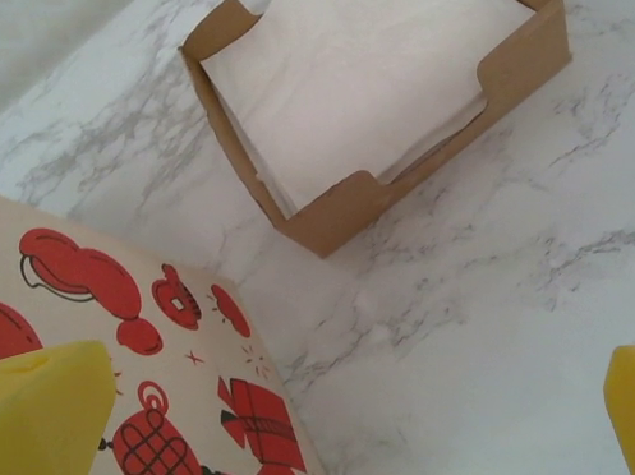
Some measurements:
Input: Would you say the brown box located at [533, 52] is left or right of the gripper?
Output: Right
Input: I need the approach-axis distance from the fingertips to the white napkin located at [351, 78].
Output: 27.2 cm
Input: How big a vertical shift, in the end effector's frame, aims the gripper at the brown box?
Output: 1.6 cm up
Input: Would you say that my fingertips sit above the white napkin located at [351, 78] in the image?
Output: No
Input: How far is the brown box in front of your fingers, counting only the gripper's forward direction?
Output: 22.2 cm
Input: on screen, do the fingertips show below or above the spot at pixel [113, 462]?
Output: Above
